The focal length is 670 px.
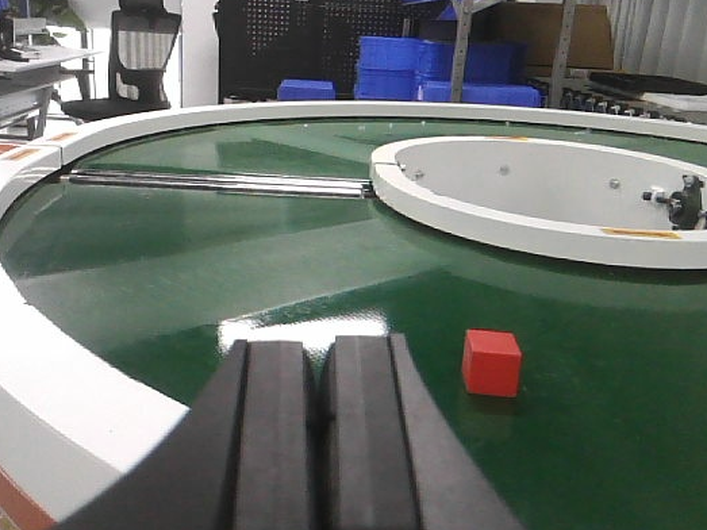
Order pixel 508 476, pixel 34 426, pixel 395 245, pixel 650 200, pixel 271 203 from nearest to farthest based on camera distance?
pixel 34 426 < pixel 508 476 < pixel 395 245 < pixel 271 203 < pixel 650 200

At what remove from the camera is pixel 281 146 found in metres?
1.35

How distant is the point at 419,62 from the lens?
11.892ft

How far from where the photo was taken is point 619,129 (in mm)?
1775

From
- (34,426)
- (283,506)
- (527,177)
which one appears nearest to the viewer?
(283,506)

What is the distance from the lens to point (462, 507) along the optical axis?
0.08 m

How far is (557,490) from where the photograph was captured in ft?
1.35

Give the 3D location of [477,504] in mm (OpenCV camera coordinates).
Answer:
(14, 28, 82)

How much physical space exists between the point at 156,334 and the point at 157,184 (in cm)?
49.5

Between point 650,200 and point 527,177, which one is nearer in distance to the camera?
point 650,200

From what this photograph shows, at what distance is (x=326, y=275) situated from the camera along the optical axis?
0.70 m

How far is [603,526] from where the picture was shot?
386 mm

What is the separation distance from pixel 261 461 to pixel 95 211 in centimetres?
84.0

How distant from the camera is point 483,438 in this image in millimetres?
454

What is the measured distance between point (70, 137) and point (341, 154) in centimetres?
50.3

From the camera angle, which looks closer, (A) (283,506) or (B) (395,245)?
(A) (283,506)

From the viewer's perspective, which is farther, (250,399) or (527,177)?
(527,177)

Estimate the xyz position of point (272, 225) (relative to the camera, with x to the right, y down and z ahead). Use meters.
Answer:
(-0.104, -0.051, 0.848)

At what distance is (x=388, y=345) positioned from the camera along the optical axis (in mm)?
115

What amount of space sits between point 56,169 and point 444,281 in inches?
26.17

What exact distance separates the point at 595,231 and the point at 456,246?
15.6 cm

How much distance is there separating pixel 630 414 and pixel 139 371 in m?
0.35

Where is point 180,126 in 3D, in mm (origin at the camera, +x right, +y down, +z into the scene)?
(-384, -307, 1445)
